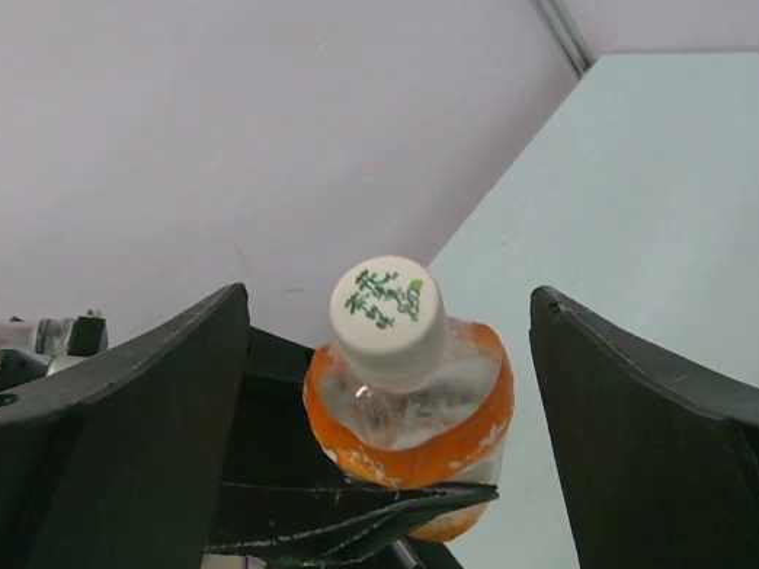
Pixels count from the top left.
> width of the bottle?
6.4 cm
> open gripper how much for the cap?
2.8 cm, roughly.
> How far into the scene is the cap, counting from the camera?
The depth is 14.5 cm.
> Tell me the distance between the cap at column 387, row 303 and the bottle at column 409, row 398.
3.2 cm
